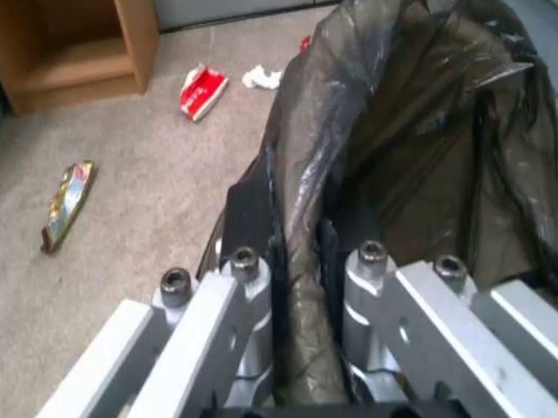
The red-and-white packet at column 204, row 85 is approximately 9.3 cm in width.
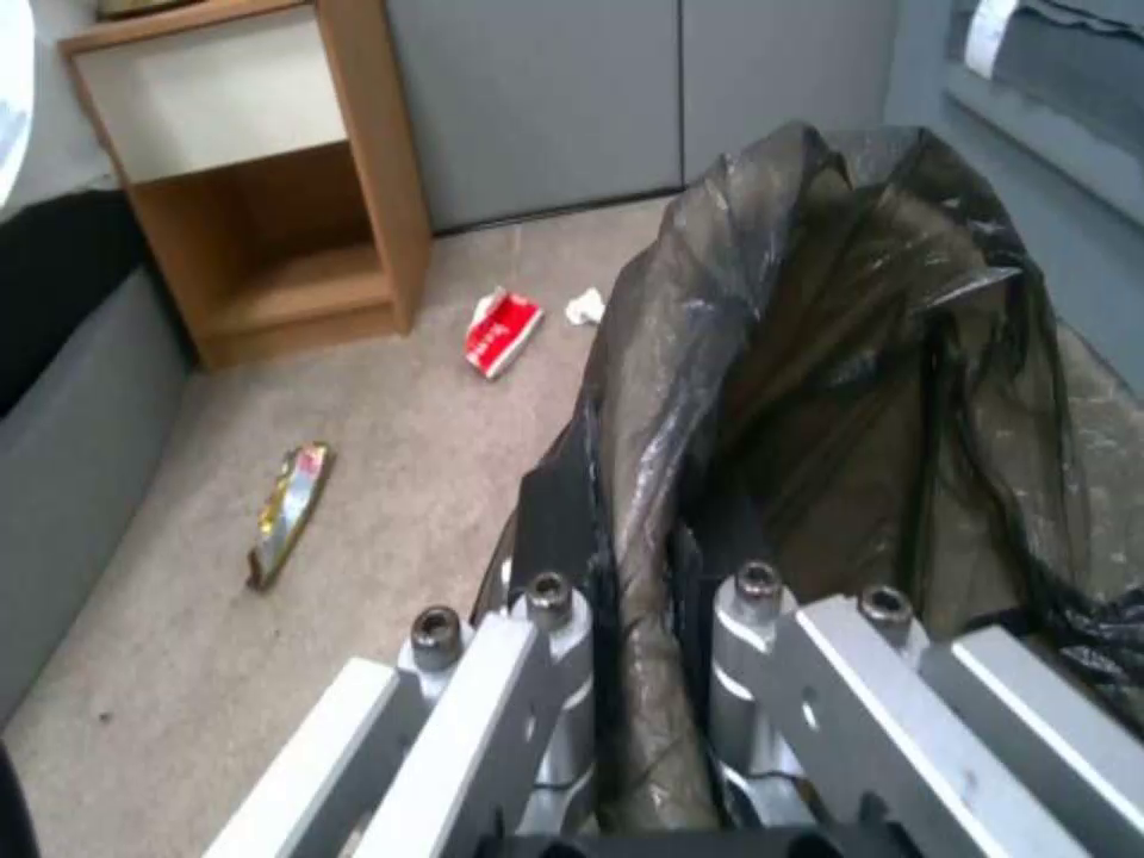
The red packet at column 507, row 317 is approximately 9.0 cm in width.
